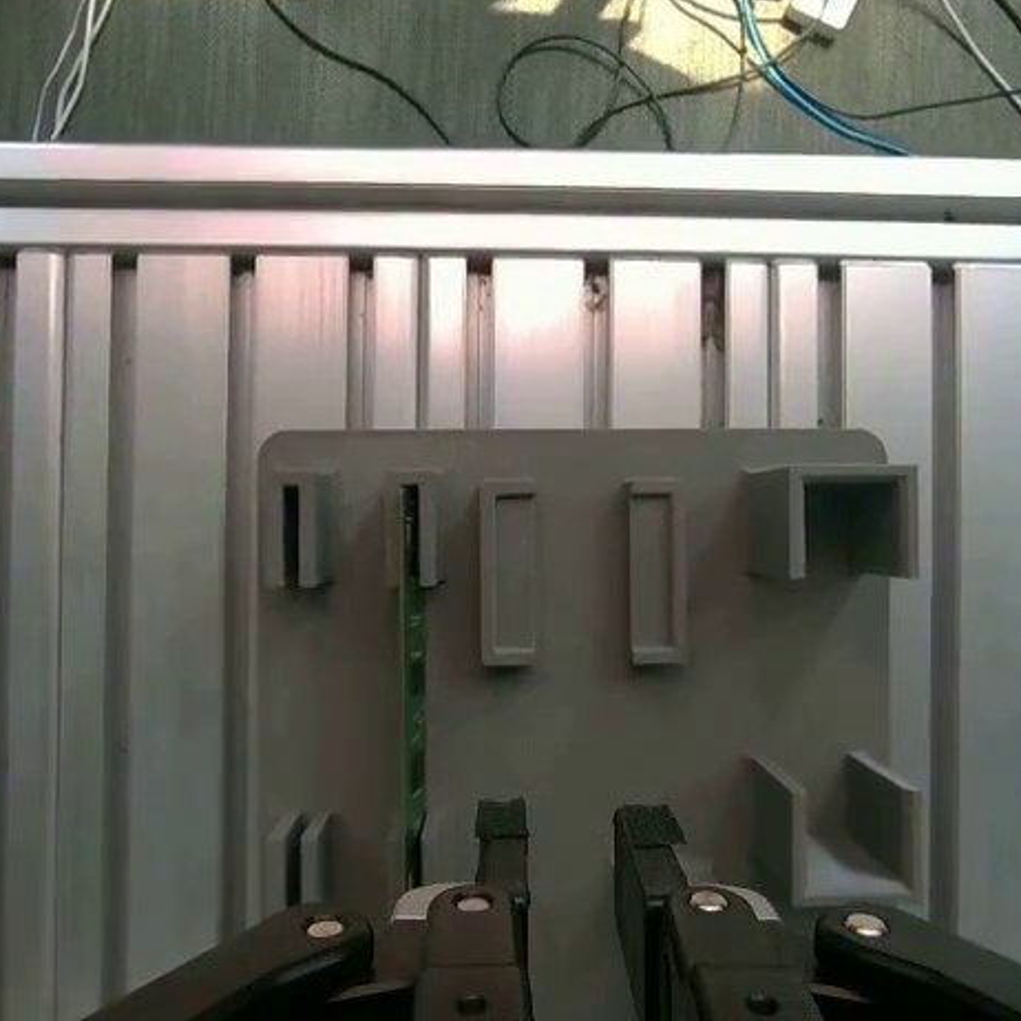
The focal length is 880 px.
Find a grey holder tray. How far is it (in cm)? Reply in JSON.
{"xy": [659, 602], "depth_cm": 27.7}
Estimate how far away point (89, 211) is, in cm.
29.3
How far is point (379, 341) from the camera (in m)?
0.293
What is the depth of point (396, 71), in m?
1.140
